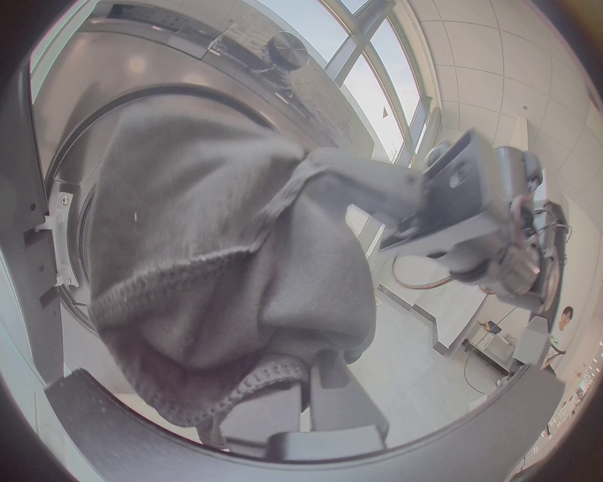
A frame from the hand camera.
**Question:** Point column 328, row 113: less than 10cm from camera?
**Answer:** No

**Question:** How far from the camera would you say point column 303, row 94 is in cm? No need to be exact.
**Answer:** It's 18cm away.

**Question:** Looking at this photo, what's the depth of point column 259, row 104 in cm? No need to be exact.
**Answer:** Estimated at 17cm.

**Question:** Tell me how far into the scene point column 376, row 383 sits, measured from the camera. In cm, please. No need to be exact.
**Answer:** That's 63cm.

